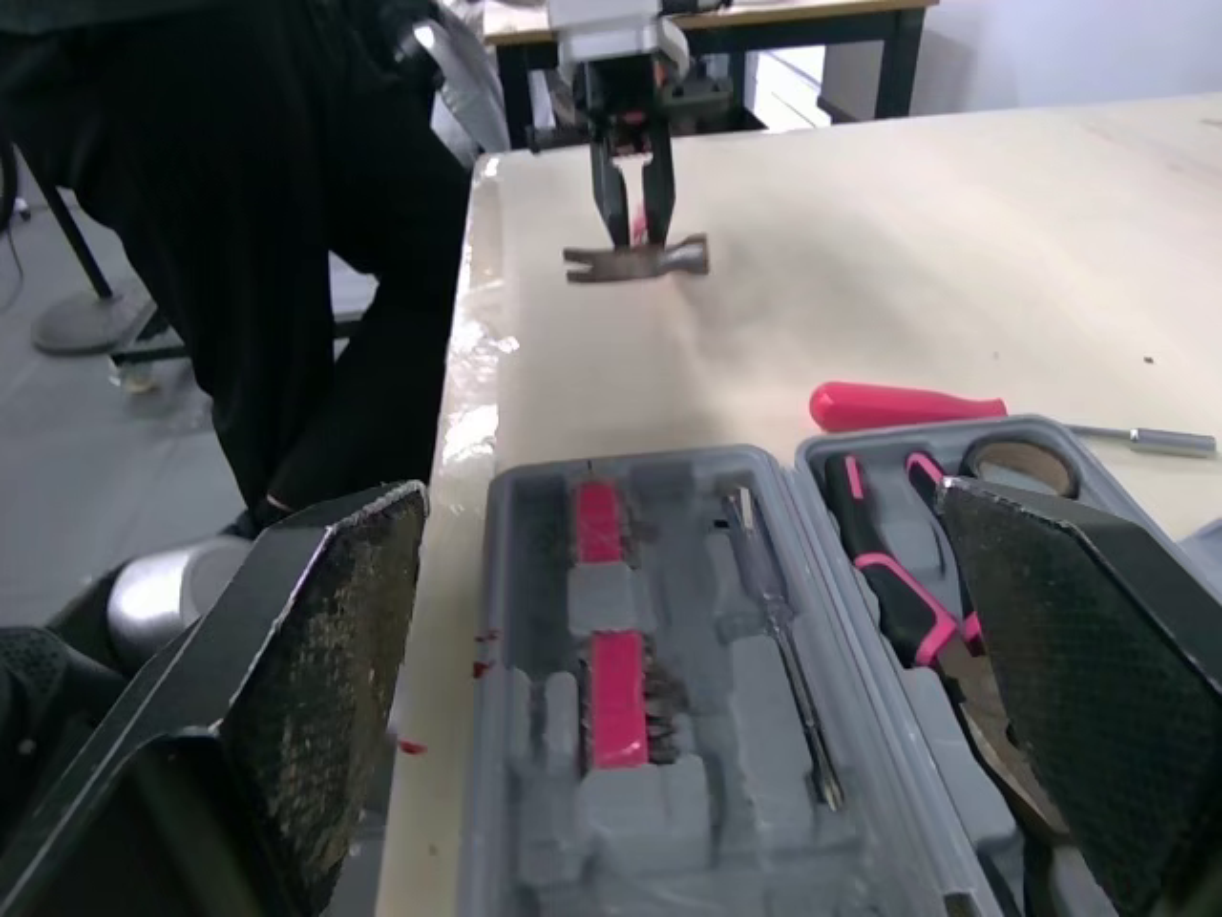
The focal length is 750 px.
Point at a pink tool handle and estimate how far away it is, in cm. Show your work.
Location: (842, 405)
Endpoints: (810, 406), (1005, 406)
Span in the image = 1005 − 810 = 195 px
True span ≈ 8.4 cm
Depth = focal length × true span / span in the image = 750 × 8.4 / 195 = 32.3 cm
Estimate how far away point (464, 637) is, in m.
0.275
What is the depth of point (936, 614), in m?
0.242
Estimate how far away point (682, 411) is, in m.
0.371
